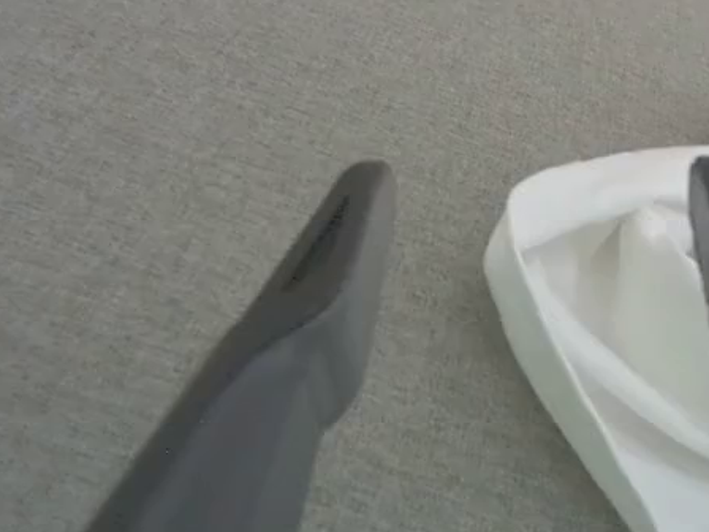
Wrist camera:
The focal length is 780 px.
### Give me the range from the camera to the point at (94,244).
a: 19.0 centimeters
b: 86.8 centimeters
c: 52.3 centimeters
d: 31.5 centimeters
a: 19.0 centimeters

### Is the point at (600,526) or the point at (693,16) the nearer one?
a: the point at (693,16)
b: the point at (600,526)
b: the point at (600,526)

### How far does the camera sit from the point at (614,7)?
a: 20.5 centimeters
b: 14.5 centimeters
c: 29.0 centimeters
c: 29.0 centimeters

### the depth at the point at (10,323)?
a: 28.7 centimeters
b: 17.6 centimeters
b: 17.6 centimeters

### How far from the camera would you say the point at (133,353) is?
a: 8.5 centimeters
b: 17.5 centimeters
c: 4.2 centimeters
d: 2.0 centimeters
b: 17.5 centimeters

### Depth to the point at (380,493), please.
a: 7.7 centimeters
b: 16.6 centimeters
b: 16.6 centimeters

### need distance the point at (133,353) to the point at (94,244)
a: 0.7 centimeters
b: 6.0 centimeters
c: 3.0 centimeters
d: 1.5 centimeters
c: 3.0 centimeters

